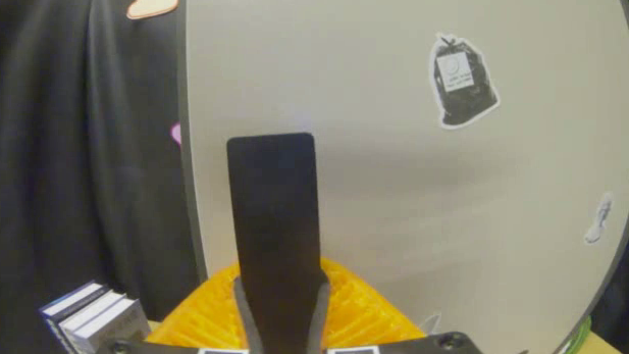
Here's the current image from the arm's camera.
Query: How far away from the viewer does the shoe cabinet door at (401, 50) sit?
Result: 15.0 cm
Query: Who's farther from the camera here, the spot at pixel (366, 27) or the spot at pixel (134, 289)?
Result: the spot at pixel (134, 289)
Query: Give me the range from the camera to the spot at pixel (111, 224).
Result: 73.9 cm
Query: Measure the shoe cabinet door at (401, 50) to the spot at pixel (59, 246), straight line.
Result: 81.4 cm
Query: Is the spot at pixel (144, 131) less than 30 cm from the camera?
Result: no
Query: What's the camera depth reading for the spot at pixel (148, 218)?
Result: 75.3 cm
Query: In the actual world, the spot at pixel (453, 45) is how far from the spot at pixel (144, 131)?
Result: 74.9 cm
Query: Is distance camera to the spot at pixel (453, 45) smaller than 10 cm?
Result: no
